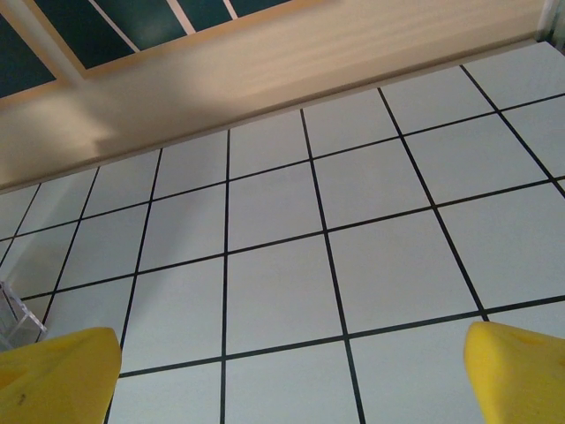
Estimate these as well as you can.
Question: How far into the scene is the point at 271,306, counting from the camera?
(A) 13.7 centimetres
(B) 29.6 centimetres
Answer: (B) 29.6 centimetres

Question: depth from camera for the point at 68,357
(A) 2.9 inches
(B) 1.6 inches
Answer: (A) 2.9 inches

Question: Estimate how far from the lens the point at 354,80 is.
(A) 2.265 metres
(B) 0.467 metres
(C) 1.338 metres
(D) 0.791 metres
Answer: (B) 0.467 metres

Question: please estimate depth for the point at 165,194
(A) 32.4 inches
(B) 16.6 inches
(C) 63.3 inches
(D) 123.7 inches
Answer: (B) 16.6 inches

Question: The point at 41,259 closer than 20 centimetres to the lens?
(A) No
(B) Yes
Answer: (A) No

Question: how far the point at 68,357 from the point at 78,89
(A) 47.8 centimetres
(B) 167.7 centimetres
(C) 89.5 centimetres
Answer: (A) 47.8 centimetres

